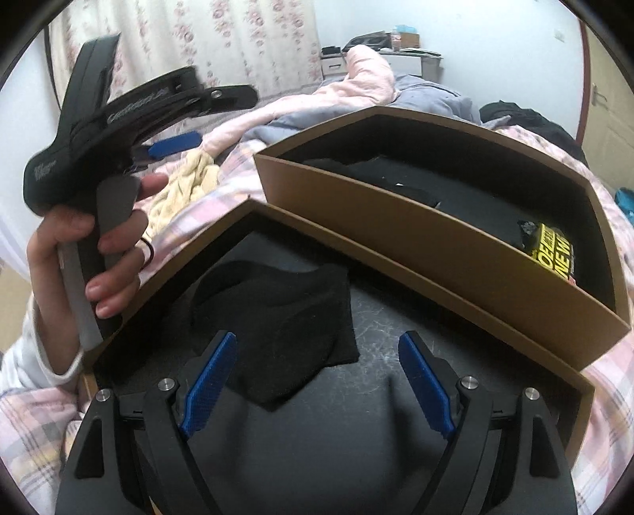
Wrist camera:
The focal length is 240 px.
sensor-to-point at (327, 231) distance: 19.7 cm.
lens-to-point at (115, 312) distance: 12.0 cm.
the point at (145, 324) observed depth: 18.5 cm.
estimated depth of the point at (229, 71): 123.7 cm.
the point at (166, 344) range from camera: 17.8 cm.
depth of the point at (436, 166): 29.3 cm.
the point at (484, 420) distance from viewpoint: 4.9 cm.
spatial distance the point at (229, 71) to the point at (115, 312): 191.0 cm.
